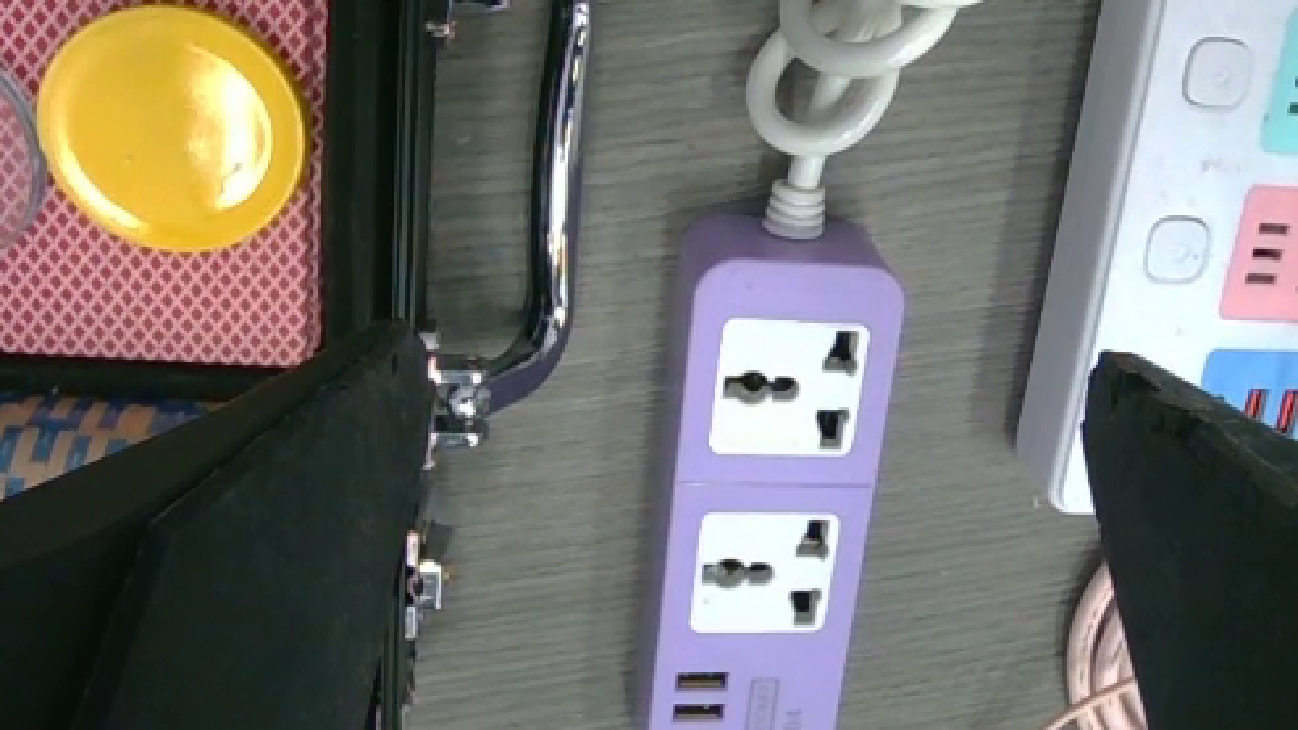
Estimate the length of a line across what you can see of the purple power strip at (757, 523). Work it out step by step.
Actual size: about 4.9 cm
Opposite edges: (667, 516), (866, 533)
Apparent size = sqrt((866 - 667)^2 + (533 - 516)^2) = 200 px
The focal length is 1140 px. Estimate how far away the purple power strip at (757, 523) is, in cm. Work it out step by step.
Distance from the camera = focal length * actual size / apparent size = 1140 * 4.9 / 200 = 27.9 cm
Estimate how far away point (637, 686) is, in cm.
31.5
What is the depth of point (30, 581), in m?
0.067
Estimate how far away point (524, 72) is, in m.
0.258
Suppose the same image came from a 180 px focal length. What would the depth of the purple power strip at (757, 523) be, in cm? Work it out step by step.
Distance from the camera = focal length * actual size / apparent size = 180 * 4.9 / 200 = 4.4 cm
